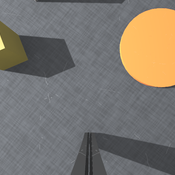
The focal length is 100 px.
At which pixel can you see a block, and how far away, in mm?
(4,46), 94 mm

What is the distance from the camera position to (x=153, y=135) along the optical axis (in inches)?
4.54

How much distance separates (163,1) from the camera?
4.81 inches

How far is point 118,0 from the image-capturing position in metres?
0.12

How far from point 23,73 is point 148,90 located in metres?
0.15

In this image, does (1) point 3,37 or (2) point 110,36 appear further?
(2) point 110,36

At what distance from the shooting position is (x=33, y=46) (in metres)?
0.13

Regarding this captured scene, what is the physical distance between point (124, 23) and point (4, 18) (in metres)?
0.15

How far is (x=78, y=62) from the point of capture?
12.4cm

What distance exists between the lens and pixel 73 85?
0.402 feet

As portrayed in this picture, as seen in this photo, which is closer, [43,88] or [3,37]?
[3,37]

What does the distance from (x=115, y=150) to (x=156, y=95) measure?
7.9 centimetres

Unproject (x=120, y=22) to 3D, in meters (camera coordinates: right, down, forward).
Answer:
(0.039, -0.077, 0.123)

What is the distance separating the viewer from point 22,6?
13.0 centimetres

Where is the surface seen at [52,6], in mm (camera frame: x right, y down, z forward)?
(-43, -99, 128)

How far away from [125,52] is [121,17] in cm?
4.4

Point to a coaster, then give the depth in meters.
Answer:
(157, 47), 0.116 meters

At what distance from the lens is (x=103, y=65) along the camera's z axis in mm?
122
